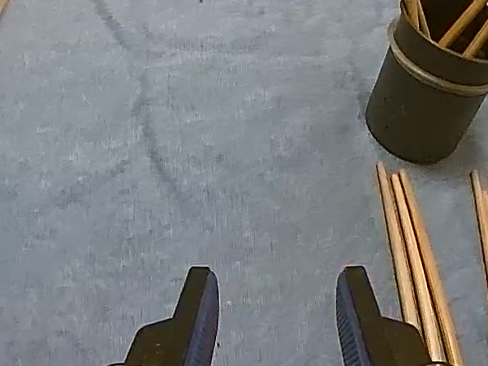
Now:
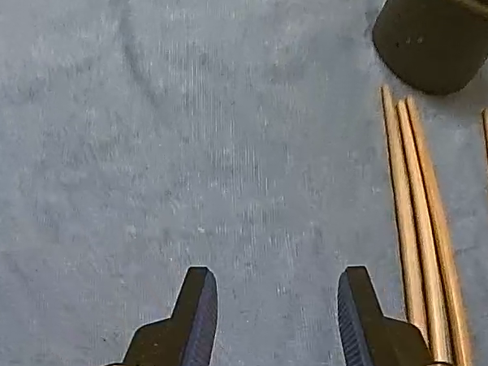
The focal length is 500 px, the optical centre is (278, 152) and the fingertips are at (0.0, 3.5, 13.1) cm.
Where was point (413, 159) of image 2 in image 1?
[407, 223]
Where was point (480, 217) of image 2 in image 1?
[471, 268]
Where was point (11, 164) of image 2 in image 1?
[64, 258]
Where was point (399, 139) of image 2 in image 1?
[394, 208]
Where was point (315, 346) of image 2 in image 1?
out of view
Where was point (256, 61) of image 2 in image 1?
[264, 154]
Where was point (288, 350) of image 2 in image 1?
out of view
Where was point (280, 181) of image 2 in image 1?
[293, 256]
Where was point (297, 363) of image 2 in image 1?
out of view
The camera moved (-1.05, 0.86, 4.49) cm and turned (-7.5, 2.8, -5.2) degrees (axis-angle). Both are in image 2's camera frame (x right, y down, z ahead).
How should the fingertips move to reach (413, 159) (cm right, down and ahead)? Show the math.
Same point in image 1: (407, 223)
Lens distortion: small
With the camera's turn undone = (407, 223) rotated by (7.5, -2.8, 5.2) degrees = (376, 167)
Parallax in x = 376 − 413 = -37 px
Pixels from centre = 376 − 278 = 98 px
Depth = (focal length × move right − pixels from centre × move ahead) / parallax = (500 × (-1.05) − 98 × 4.49) / (-37) = (-525 − 440.02) / (-37) = -965.02 / (-37) = 26.1 cm
Right of the camera ≈ 7.2 cm
Down from the camera ≈ 0.3 cm
From the fingertips = (right, down, depth) − fingertips = (7.2, 0.3, 26.1) − (0.0, 3.5, 13.1) = (7.2, -3.2, 13.0) cm
Would closing now pinch that exact spot? no
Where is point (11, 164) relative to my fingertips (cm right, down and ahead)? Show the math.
Same point in image 1: (64, 258)
Lens distortion: too large to triangulate
Depth by eye ≈ 21.3 cm
Right of the camera ≈ -12.7 cm
Down from the camera ≈ 0.6 cm
From the fingertips = (right, down, depth) − fingertips = (-12.7, 0.6, 21.3) − (0.0, 3.5, 13.1) = (-12.7, -2.9, 8.2) cm
Would closing now pinch that exact spot? no
